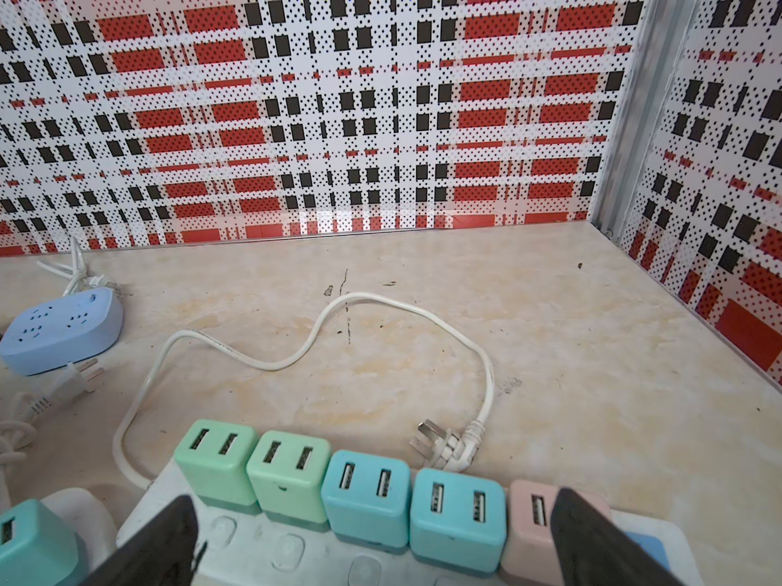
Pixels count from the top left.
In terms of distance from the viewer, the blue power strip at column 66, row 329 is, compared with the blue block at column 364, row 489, farther.
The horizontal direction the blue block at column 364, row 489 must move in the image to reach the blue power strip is left.
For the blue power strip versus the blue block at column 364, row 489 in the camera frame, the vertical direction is up.
